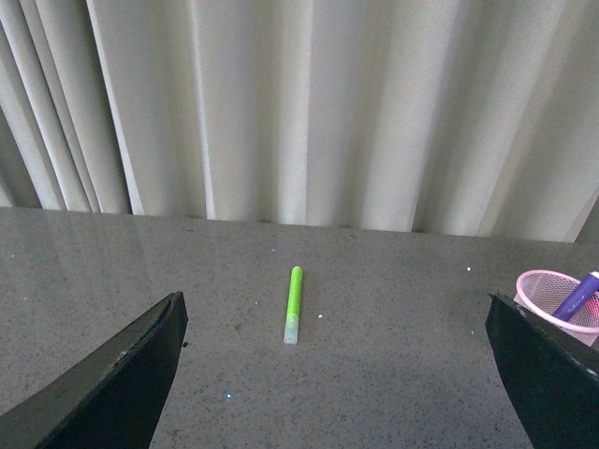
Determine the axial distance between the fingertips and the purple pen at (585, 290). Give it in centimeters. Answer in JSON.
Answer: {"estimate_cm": 24.2}
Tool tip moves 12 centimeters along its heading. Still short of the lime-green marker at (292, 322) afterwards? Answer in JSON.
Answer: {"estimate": true}
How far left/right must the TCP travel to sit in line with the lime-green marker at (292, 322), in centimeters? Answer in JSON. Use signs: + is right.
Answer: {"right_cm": -1.7}
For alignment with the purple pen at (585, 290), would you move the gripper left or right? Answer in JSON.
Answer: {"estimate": "right"}
